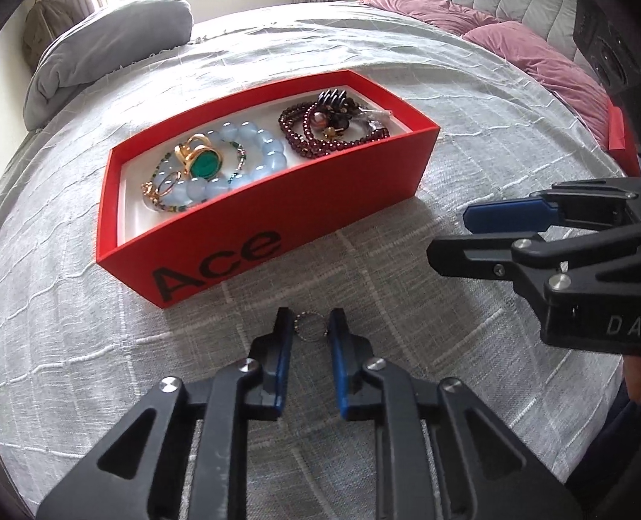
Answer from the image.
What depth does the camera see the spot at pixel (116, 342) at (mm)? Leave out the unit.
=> 111
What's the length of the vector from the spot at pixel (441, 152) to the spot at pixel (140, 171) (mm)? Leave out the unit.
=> 223
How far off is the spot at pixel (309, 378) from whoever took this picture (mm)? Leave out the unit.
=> 112
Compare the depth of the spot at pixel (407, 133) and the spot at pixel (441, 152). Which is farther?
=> spot at pixel (441, 152)
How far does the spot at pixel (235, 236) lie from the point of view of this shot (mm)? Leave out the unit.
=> 107
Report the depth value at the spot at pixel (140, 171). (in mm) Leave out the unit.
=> 118
